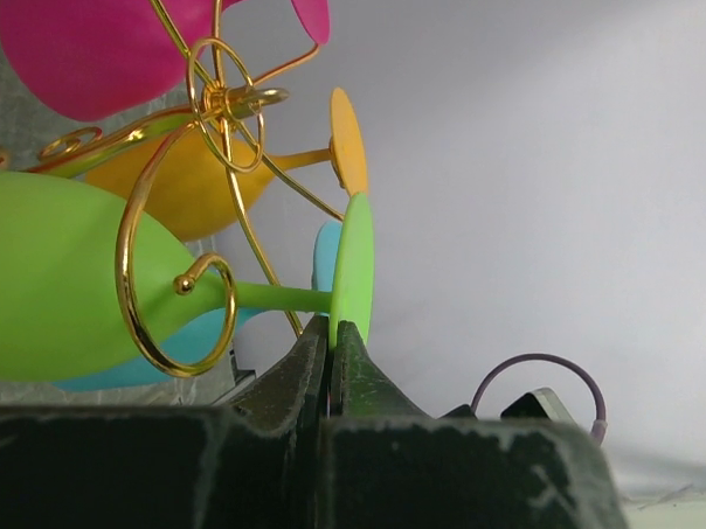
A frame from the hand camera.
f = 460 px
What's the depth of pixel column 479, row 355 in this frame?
About 29.2 inches.
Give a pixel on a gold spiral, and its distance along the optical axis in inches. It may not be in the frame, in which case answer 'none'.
column 125, row 241, 5.0 inches
